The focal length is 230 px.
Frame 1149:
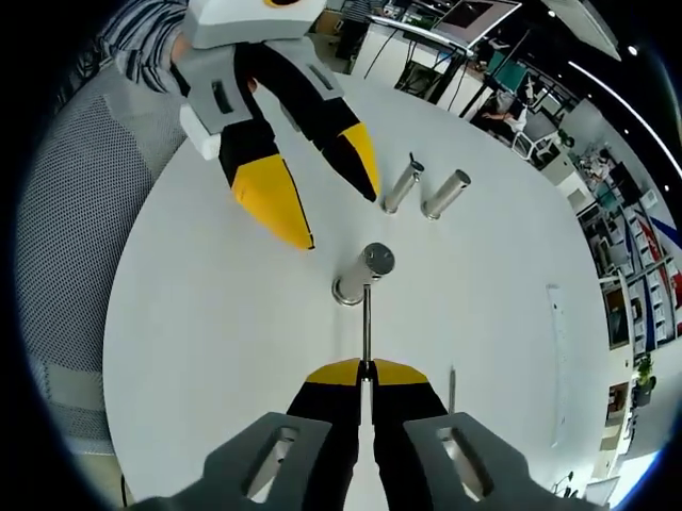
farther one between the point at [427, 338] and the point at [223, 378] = the point at [427, 338]
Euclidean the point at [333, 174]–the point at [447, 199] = 121 mm
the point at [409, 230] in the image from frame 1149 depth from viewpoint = 222 mm
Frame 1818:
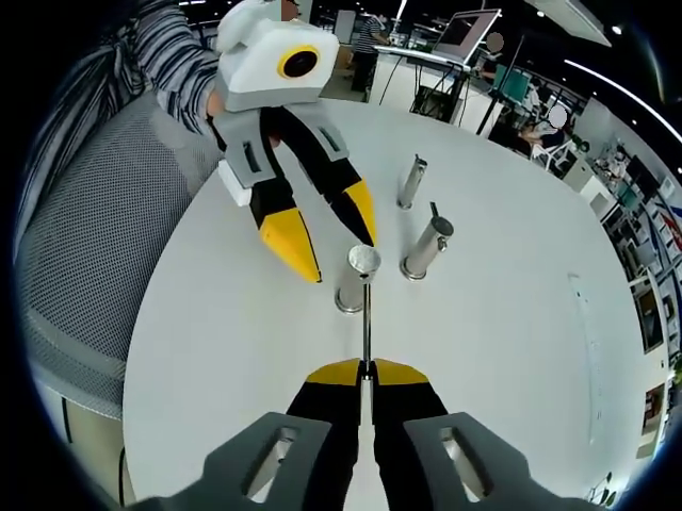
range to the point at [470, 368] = 162 mm
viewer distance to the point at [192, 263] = 175 mm
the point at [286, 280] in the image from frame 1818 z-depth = 184 mm
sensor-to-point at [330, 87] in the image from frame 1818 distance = 2748 mm
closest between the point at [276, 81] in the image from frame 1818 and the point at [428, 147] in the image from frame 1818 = the point at [276, 81] in the image from frame 1818
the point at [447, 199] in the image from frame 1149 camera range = 212 mm
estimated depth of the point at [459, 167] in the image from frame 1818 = 342 mm
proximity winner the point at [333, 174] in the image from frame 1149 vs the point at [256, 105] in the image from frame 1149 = the point at [256, 105] in the image from frame 1149
